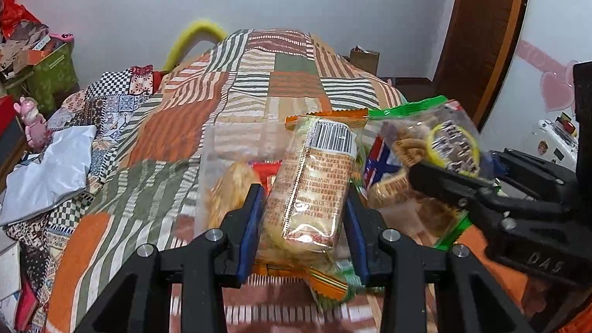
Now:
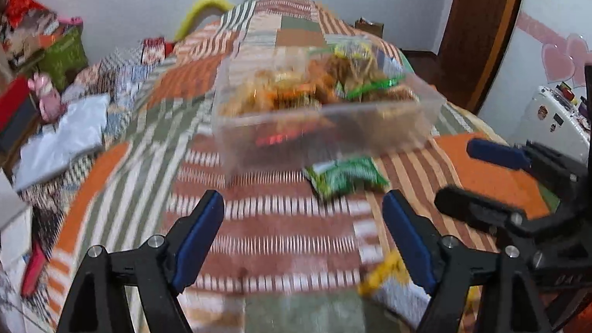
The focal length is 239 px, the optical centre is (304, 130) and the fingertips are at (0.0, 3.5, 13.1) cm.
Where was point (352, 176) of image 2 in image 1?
[354, 285]
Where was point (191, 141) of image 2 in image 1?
[175, 224]
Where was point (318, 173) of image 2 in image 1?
[317, 279]
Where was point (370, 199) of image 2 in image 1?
[372, 302]
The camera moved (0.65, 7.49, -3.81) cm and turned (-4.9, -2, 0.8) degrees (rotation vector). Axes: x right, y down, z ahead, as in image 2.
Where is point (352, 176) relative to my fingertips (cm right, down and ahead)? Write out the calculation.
In image 1: (354, 285)
Lens distortion: too large to triangulate
Depth ≈ 21.5 cm
Right of the camera ≈ 4.4 cm
Down from the camera ≈ 4.3 cm
From the fingertips = (right, down, depth) − fingertips = (4.4, 4.3, 21.5) − (0.0, 3.5, 13.1) = (4.4, 0.8, 8.4) cm
If I closed now, would that point be between the fingertips? no
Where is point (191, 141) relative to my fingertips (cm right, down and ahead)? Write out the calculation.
In image 1: (175, 224)
Lens distortion: too large to triangulate
Depth ≈ 27.6 cm
Right of the camera ≈ -14.2 cm
Down from the camera ≈ 1.4 cm
From the fingertips = (right, down, depth) − fingertips = (-14.2, 1.4, 27.6) − (0.0, 3.5, 13.1) = (-14.2, -2.1, 14.5) cm
If I closed now, would that point be between the fingertips? no
